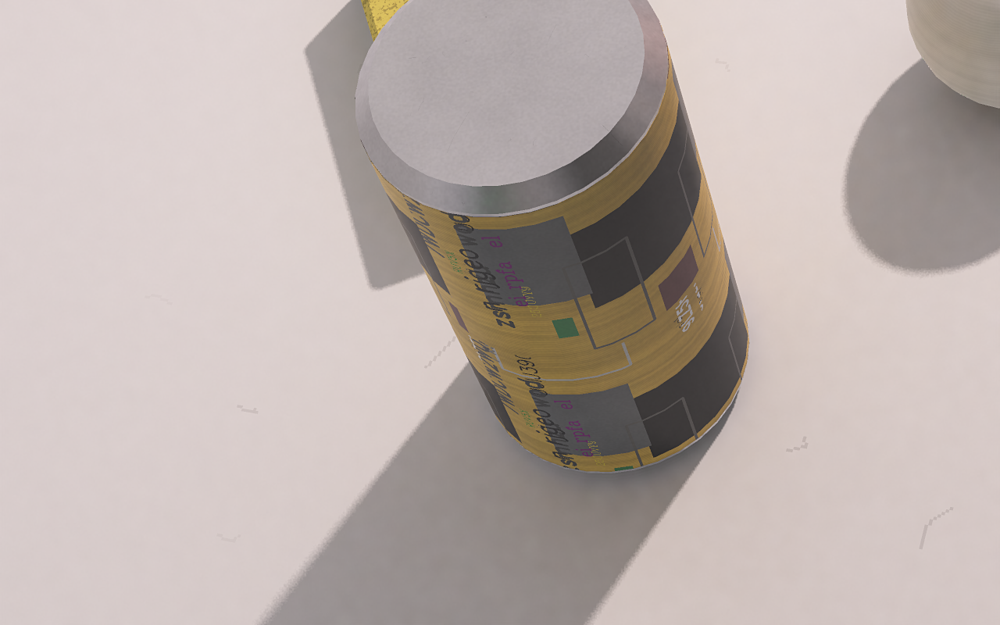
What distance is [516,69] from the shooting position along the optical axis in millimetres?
496

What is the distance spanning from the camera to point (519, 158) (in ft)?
1.588

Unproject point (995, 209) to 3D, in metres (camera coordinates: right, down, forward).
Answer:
(0.121, -0.025, 0.595)

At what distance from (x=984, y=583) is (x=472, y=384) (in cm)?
13.6

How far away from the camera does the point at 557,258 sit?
0.498 metres

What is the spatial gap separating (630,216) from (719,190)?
123 millimetres

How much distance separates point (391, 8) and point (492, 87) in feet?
0.491

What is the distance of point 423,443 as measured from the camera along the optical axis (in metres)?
0.599

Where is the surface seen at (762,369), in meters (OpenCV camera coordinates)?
(0.063, 0.014, 0.587)

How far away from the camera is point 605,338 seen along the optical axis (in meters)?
0.527

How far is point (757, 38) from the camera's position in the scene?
0.638m

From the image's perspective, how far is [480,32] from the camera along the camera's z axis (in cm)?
50.3

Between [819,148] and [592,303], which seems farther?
[819,148]

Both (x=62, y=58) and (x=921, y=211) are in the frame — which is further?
(x=62, y=58)

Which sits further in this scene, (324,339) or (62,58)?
(62,58)

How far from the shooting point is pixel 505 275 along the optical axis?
50.4 cm

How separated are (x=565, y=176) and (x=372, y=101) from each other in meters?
0.047
